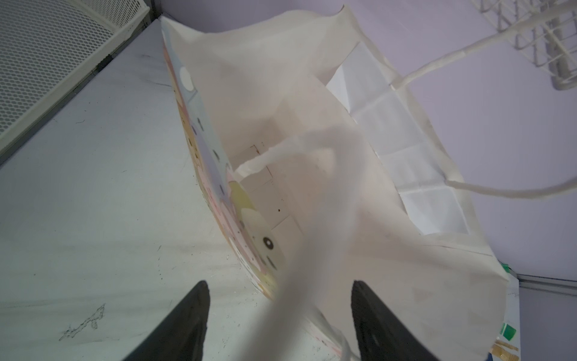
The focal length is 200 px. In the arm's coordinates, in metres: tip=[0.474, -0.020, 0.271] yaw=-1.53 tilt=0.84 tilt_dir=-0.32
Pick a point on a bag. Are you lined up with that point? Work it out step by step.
Bag: pixel (303, 49)
Going straight down, the gripper lands at: (274, 291)
Gap right in the image ≈ 0.019 m
Gap up in the image ≈ 0.148 m
Image right, in the arm's axes = (cos(yaw), sin(yaw)) = (cos(-1.53), sin(-1.53)) = (0.041, -0.999)
Image up, in the arm's axes = (-sin(yaw), cos(yaw)) = (0.999, 0.041)
Move = gap right × image right + gap up × image up = 0.019 × (0.041, -0.999) + 0.148 × (0.999, 0.041) = (0.149, -0.013) m
Goal = tip + move = (0.474, -0.020) + (0.149, -0.013) = (0.623, -0.033) m
Distance to move = √(0.149² + (-0.013)²) = 0.150 m
Lined up (within 0.02 m)? 0.150 ≥ 0.02, so no
